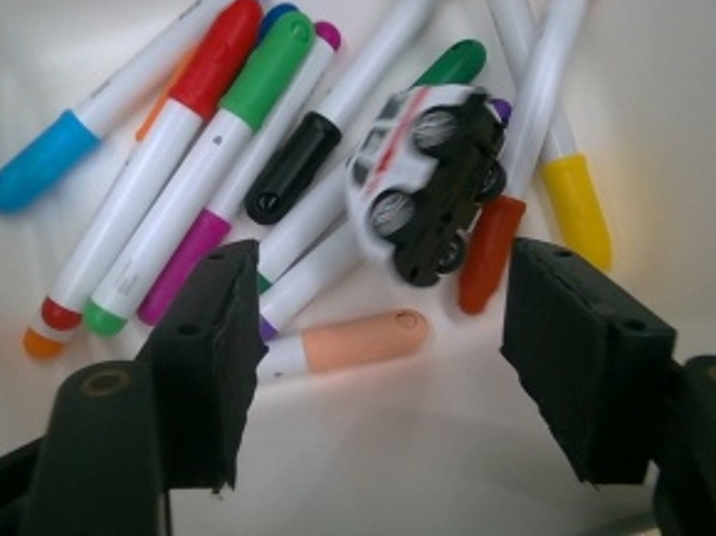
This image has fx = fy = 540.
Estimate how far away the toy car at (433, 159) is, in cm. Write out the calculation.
True size ≈ 6.2 cm
Edges: (378, 260), (474, 87)
Apparent size = √((474 - 378)² + (260 - 87)²) = 198 px
Distance from the camera = focal length × true size / apparent size = 540 × 6.2 / 198 = 16.9 cm
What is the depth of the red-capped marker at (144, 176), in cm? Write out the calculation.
True size ≈ 16.1 cm
Edges: (33, 355), (254, 1)
Apparent size = √((254 - 33)² + (355 - 1)²) = 417 px
Distance from the camera = focal length × true size / apparent size = 540 × 16.1 / 417 = 20.8 cm
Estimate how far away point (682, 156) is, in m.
0.17
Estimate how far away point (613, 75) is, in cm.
19.6
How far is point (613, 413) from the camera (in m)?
0.07
